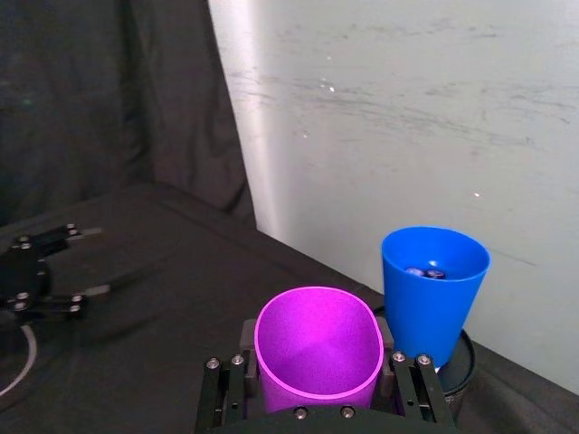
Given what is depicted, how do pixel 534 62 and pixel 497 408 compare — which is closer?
pixel 497 408

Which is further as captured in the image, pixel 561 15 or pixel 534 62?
pixel 534 62

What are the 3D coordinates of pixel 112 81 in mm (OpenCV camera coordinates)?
(-359, -277, 721)

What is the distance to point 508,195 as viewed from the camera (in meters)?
0.55

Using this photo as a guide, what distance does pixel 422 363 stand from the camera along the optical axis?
138mm

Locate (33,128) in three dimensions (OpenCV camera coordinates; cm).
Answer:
(-48.1, -16.7, 66.5)

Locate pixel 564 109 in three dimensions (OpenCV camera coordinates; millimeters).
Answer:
(357, -139, 457)

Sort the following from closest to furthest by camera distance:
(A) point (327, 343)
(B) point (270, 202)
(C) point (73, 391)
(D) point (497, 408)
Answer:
(A) point (327, 343)
(D) point (497, 408)
(C) point (73, 391)
(B) point (270, 202)

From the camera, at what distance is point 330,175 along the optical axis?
827 millimetres

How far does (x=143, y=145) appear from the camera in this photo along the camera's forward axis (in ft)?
2.65

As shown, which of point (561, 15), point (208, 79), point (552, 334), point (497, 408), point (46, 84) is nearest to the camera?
point (497, 408)

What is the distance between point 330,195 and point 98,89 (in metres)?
0.54

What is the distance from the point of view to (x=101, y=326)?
0.42 meters

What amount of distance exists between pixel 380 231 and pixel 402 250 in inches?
21.30

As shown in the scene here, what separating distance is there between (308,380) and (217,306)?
0.936ft

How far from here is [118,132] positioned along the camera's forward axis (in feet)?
2.51

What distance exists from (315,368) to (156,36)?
0.79 m

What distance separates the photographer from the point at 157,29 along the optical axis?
2.440 feet

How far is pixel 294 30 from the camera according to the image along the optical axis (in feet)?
2.45

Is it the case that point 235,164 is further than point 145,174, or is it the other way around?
point 235,164

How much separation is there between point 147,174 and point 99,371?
55.8 centimetres

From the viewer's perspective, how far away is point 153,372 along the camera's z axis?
1.180ft

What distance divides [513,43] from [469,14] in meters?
0.07
